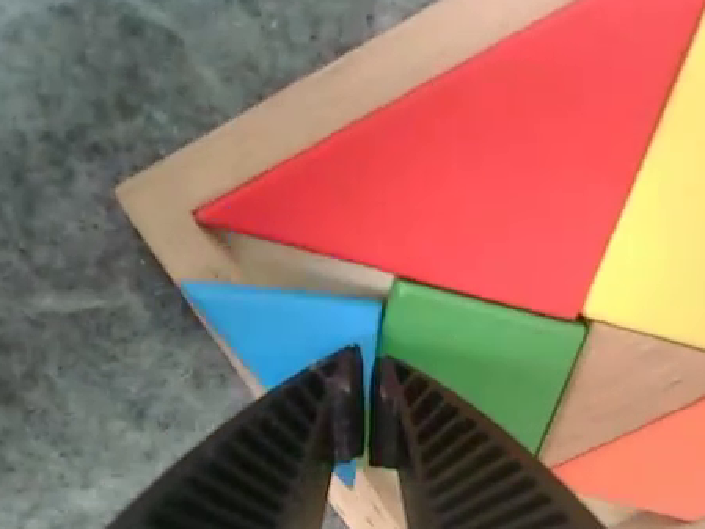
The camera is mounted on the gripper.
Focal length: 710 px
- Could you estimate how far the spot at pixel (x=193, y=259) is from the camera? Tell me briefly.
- Estimated at 12.2cm.
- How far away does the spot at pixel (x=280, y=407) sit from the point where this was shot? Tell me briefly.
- About 10.6cm.
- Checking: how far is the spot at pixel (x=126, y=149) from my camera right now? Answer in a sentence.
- The camera is 12.5cm from the spot at pixel (x=126, y=149).
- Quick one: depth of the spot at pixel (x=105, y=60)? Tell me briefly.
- Looks like 12.0cm.
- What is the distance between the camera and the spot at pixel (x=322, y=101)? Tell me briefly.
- Around 11.2cm.
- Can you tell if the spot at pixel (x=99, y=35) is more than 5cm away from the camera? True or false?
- True.
